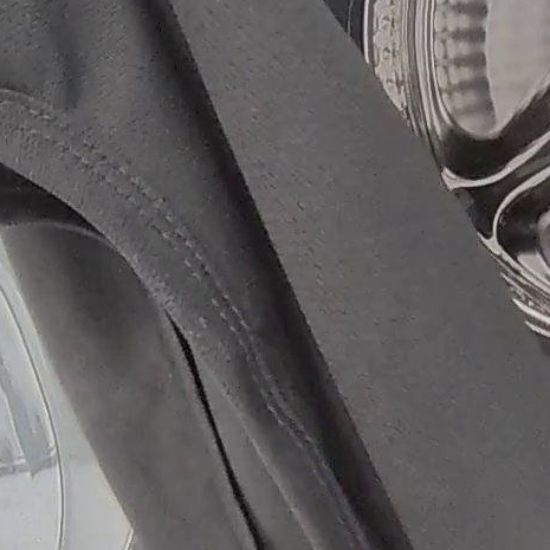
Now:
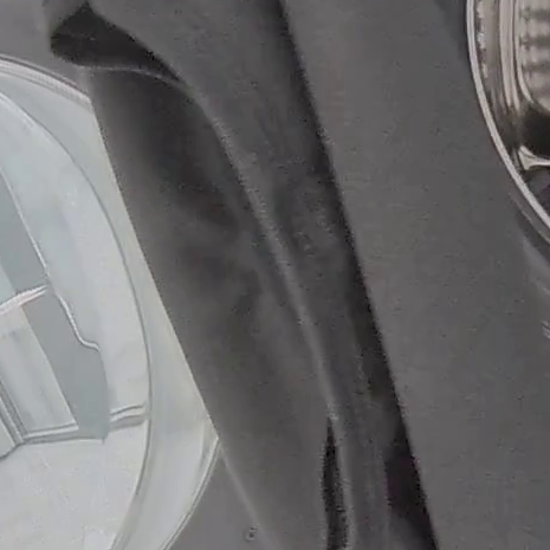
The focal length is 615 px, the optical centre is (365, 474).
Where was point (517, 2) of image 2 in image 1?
[432, 26]
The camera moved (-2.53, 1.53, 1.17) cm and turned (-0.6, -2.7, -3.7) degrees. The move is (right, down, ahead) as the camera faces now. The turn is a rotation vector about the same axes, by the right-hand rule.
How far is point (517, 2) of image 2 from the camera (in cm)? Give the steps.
Match in image 1: (432, 26)
Lens distortion: too large to triangulate
Depth by eye ~ 45.4 cm
